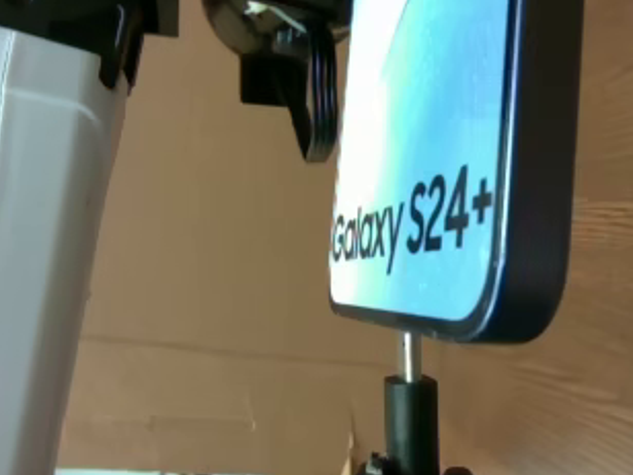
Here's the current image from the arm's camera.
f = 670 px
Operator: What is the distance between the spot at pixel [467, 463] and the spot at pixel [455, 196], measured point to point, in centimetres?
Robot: 76.0 cm
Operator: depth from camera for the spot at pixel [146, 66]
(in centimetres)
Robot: 80.5 cm
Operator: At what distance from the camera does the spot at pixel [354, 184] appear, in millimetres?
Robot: 113 mm
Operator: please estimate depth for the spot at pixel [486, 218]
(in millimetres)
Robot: 61 mm
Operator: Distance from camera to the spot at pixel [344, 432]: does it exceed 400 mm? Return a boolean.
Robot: true
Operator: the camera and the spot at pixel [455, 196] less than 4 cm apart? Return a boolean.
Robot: false
